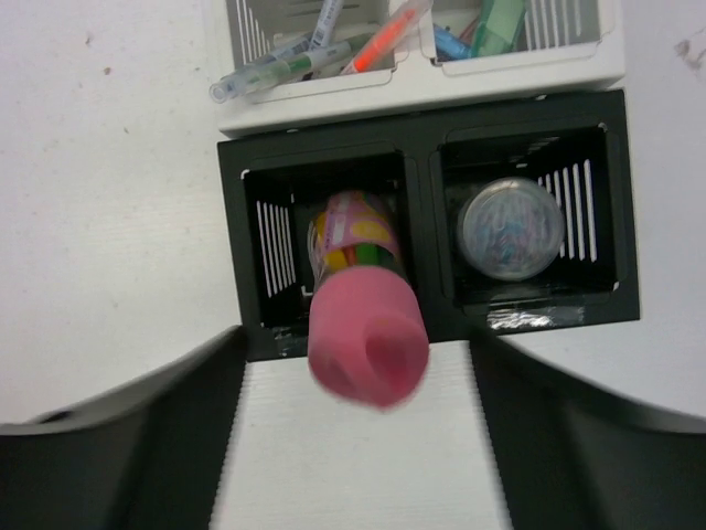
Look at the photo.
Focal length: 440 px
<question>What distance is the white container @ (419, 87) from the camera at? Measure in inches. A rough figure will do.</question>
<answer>Around 8 in</answer>
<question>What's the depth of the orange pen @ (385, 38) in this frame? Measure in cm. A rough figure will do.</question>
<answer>Around 19 cm</answer>
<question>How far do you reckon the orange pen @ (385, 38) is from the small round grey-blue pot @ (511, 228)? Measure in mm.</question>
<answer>Around 124 mm</answer>
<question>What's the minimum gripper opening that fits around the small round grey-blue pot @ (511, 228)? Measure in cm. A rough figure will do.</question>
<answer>Around 6 cm</answer>
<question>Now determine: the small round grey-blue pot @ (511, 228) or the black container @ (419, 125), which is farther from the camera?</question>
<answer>The small round grey-blue pot</answer>
